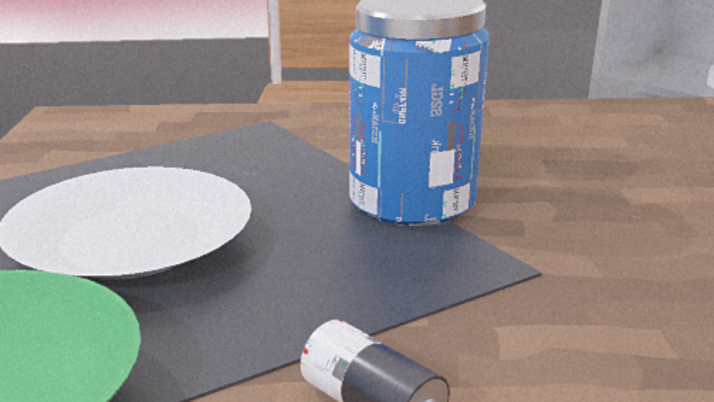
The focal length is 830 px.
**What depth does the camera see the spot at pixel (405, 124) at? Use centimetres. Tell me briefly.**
About 51.4 cm.

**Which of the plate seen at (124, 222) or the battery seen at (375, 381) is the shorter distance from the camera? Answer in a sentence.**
That's the battery.

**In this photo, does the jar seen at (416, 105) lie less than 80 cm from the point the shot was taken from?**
Yes.

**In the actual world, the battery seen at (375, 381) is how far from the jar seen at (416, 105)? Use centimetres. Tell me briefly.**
Best guess: 20.7 cm.

